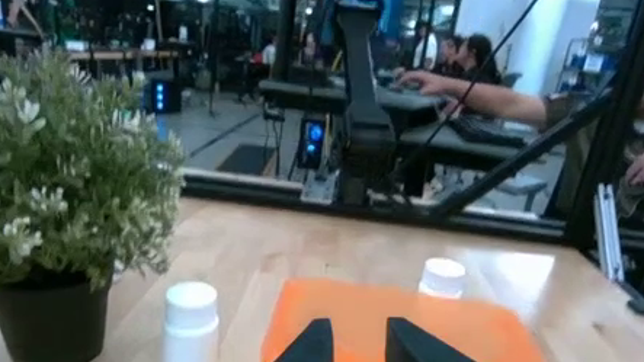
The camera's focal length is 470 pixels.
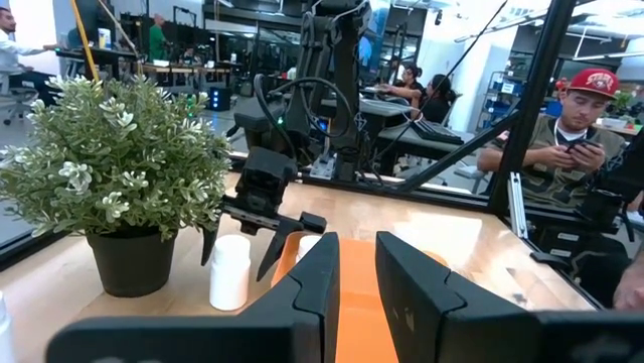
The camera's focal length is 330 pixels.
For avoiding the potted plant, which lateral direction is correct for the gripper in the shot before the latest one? right
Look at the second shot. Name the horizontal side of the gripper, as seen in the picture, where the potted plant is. left
